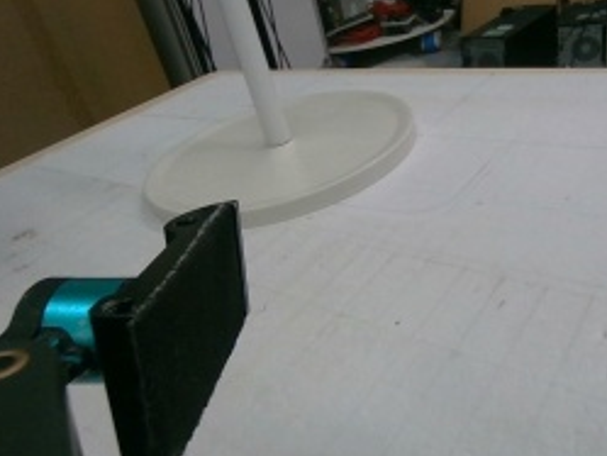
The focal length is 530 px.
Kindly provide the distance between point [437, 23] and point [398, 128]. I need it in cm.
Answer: roughly 287.4 centimetres
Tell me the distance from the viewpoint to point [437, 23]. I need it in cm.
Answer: roughly 293.1 centimetres
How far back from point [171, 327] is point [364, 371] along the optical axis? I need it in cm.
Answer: roughly 13.1 centimetres
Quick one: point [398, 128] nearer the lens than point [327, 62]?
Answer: yes
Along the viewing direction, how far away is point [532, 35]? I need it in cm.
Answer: roughly 164.9 centimetres
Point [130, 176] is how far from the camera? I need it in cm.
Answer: roughly 47.1 centimetres
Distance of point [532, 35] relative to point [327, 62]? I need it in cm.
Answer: roughly 130.4 centimetres
